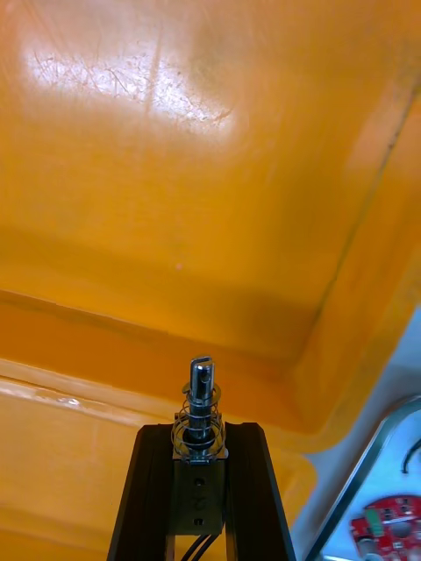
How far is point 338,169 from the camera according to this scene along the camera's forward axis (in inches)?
8.61

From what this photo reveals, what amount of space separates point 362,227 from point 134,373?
0.588ft

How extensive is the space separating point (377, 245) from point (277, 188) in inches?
2.80

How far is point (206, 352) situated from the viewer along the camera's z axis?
26.9 centimetres

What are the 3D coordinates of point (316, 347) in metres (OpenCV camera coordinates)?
(0.082, 0.054, 0.247)

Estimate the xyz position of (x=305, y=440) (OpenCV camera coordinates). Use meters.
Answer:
(0.066, 0.107, 0.217)

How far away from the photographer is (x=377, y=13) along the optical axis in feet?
0.616

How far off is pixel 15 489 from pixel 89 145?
1.175 feet

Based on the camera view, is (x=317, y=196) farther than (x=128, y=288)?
No

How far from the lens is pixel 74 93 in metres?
0.214

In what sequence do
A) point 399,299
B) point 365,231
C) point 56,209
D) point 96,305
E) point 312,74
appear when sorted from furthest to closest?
point 96,305
point 56,209
point 365,231
point 312,74
point 399,299

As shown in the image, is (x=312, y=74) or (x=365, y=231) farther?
(x=365, y=231)

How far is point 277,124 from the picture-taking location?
21.2 centimetres

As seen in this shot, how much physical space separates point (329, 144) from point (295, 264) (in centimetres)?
8.1

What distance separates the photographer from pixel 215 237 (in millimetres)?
242

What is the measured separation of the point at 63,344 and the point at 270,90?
8.38 inches

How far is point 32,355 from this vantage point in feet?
0.726

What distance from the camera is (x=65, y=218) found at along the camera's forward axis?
24.4 centimetres

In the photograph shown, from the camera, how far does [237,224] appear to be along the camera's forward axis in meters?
0.237

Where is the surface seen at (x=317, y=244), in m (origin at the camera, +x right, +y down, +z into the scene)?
(0.079, -0.019, 0.238)

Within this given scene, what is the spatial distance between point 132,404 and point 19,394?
0.075 m

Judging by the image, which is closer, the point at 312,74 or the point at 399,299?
the point at 399,299

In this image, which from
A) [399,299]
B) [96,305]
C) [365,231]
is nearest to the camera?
[399,299]
